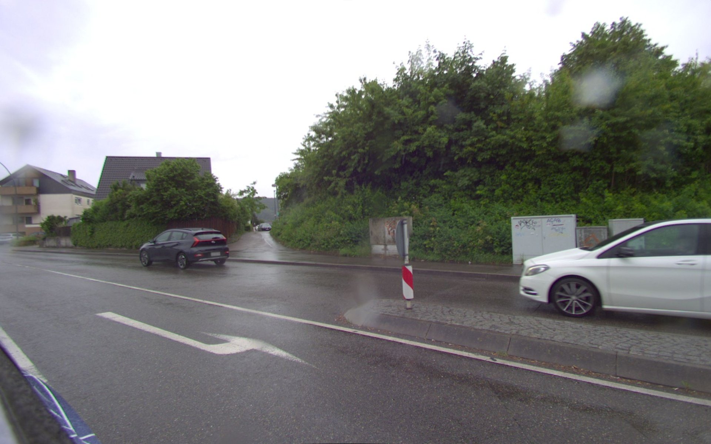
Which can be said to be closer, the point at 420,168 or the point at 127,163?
the point at 420,168

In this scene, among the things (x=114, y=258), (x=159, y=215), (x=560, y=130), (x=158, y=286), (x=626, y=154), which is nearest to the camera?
(x=158, y=286)

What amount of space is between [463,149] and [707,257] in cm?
1110

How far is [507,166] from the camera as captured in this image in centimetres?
1501

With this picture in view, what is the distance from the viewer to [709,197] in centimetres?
1274

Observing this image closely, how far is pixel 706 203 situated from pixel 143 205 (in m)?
27.5

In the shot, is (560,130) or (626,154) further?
(560,130)

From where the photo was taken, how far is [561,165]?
46.7ft

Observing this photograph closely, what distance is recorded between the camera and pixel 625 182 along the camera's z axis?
1380 centimetres

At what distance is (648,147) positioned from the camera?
503 inches

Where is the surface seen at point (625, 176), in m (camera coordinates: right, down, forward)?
(10.56, -1.64, 14.16)

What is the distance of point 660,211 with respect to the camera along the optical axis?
1196cm

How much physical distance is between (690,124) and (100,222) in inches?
1287

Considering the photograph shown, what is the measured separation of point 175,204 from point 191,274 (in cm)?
1173

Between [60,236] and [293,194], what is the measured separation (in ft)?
66.8

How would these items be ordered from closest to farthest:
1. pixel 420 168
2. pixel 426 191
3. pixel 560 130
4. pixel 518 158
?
pixel 560 130
pixel 518 158
pixel 426 191
pixel 420 168

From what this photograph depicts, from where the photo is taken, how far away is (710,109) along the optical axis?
44.5ft

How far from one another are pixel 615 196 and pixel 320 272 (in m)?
10.5

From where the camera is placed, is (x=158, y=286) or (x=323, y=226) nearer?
(x=158, y=286)

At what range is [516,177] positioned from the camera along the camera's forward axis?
49.3ft

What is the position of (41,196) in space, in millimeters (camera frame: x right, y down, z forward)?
(-46148, -3531, 55263)

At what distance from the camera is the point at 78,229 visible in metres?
28.3

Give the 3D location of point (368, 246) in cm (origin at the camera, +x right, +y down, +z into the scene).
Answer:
(81, 109, 1601)
